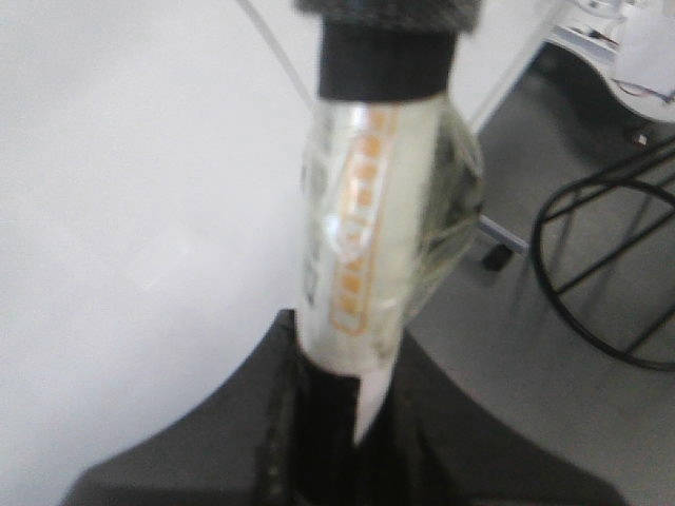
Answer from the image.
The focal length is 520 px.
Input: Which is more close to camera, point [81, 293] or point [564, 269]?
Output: point [81, 293]
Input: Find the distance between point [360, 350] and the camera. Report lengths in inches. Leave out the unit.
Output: 3.1
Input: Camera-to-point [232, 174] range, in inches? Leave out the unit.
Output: 12.7
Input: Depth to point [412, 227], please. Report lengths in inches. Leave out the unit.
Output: 2.8
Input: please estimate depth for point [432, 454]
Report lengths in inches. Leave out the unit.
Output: 2.7
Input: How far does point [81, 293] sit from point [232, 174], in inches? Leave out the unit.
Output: 4.3
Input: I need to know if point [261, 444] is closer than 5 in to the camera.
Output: yes
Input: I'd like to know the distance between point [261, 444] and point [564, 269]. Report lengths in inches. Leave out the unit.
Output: 55.7
